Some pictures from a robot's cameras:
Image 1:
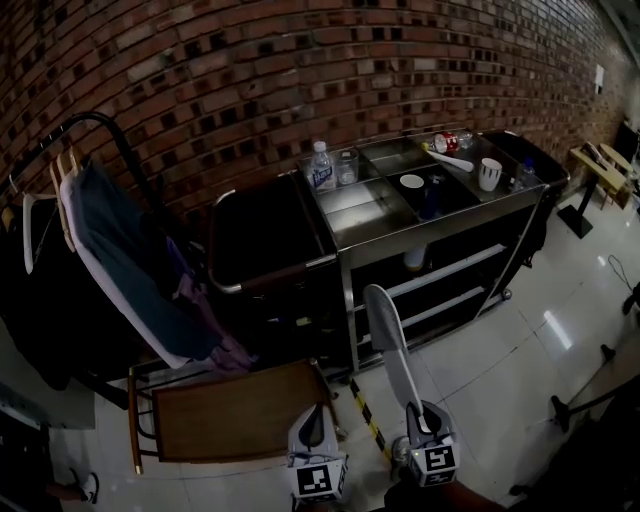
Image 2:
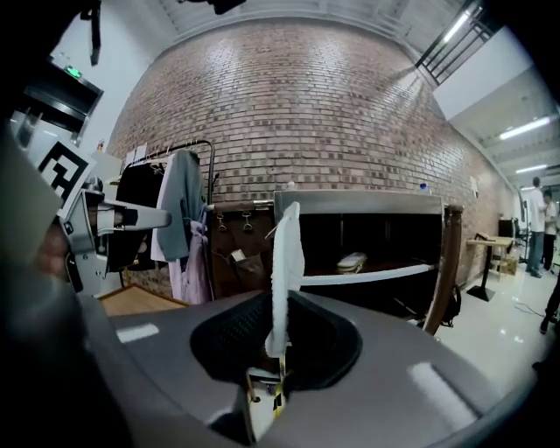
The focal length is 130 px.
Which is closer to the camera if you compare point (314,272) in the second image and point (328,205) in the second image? Point (328,205) in the second image
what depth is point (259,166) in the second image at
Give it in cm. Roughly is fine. Approx. 89 cm
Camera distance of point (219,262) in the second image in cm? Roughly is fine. Approx. 46 cm
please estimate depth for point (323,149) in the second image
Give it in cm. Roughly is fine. Approx. 88 cm
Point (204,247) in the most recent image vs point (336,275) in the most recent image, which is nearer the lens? Point (336,275) in the most recent image
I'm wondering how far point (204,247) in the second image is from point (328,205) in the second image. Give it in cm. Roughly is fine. Approx. 60 cm
